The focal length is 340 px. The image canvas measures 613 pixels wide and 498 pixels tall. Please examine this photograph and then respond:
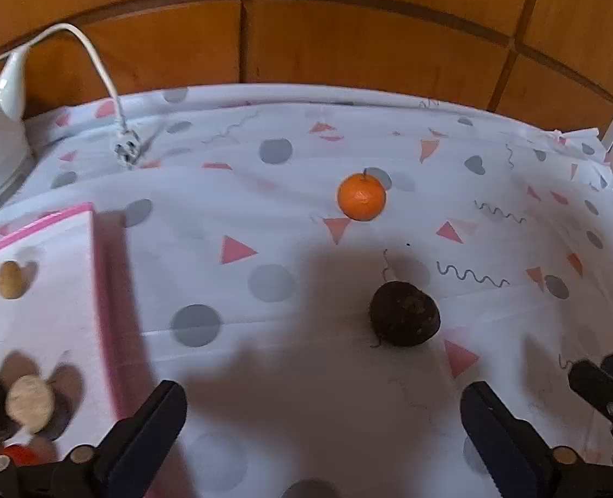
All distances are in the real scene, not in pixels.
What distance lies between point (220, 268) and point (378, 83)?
0.352 metres

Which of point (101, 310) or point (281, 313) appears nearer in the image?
point (101, 310)

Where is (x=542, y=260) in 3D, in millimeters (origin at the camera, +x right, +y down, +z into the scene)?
(235, 6, 274)

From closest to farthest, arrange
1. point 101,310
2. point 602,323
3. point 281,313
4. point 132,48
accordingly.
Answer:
point 101,310, point 281,313, point 602,323, point 132,48

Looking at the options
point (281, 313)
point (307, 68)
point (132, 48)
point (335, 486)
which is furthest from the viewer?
point (307, 68)

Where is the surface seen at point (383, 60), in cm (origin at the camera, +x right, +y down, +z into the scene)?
(10.0, -25.9, 39.6)

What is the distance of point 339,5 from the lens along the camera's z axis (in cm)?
33.4

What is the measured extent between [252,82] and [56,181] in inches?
10.42

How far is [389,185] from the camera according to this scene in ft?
1.029

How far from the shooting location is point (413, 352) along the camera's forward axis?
19.3 cm

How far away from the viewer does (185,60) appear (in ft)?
1.147

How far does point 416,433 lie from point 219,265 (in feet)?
0.535

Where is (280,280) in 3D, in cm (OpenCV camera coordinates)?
(-1.7, 2.1, 22.0)

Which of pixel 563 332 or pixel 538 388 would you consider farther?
pixel 563 332

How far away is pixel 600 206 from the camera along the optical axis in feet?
1.277

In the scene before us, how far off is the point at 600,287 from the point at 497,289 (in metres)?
0.163

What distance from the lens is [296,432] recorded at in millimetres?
152

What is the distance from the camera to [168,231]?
23.6 cm

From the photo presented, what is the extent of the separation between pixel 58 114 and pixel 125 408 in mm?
398

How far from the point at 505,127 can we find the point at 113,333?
1.973 feet

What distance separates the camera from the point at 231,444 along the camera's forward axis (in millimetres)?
143

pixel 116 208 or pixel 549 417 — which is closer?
pixel 549 417

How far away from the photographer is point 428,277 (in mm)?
241
